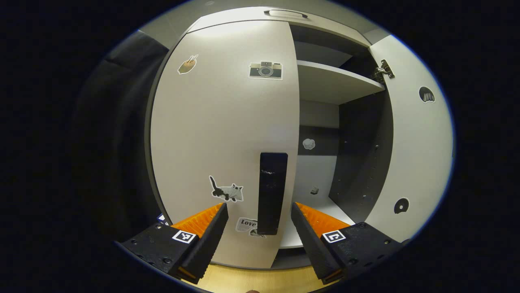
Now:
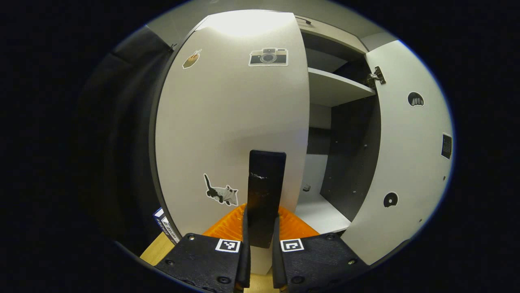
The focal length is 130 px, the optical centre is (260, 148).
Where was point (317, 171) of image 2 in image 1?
[326, 173]
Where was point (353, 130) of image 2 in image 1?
[362, 129]
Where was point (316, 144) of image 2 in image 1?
[323, 145]
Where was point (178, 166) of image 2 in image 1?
[174, 172]
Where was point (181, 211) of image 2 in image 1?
[180, 216]
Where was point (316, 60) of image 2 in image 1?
[319, 55]
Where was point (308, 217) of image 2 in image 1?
hidden
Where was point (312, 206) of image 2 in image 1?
[319, 210]
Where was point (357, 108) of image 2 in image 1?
[366, 105]
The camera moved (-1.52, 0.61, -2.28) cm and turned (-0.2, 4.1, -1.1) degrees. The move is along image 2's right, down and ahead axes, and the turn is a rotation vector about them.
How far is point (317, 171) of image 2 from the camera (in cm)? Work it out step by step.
Match in image 1: (326, 173)
Lens distortion: too large to triangulate
Depth ≈ 50.9 cm
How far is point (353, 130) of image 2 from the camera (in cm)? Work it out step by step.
Match in image 1: (362, 129)
Lens distortion: too large to triangulate
Depth ≈ 33.1 cm
